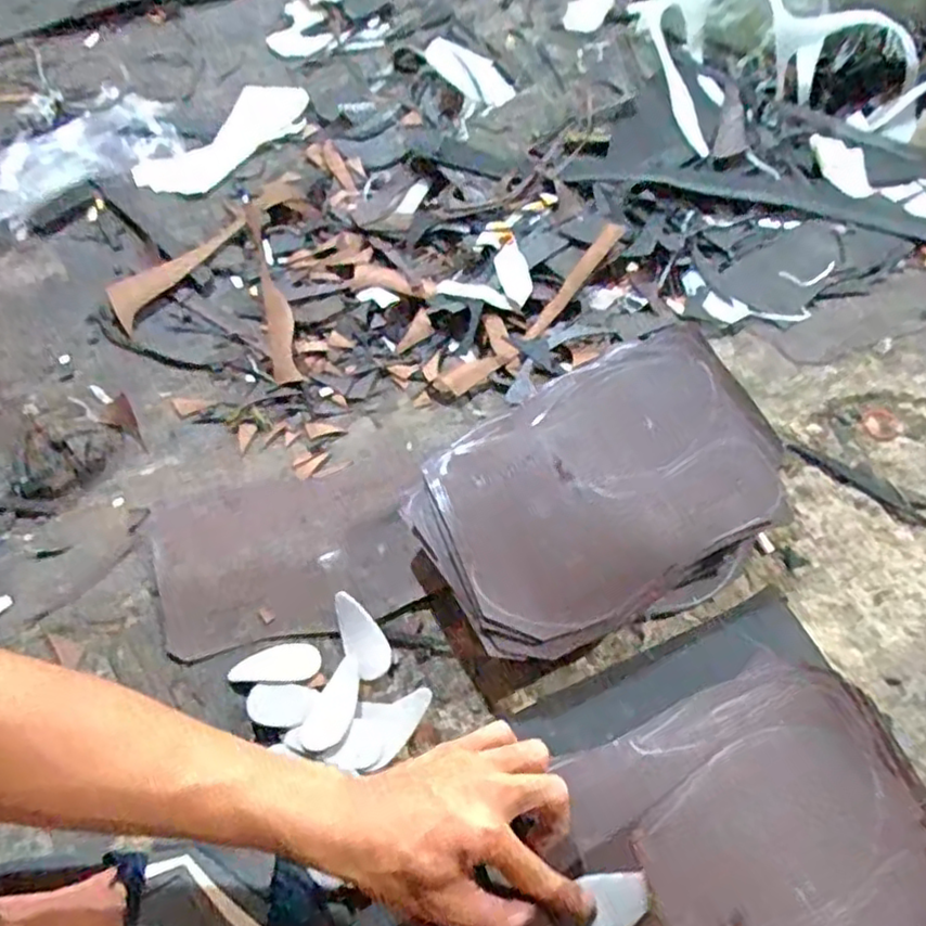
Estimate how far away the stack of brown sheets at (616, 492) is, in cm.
58.0
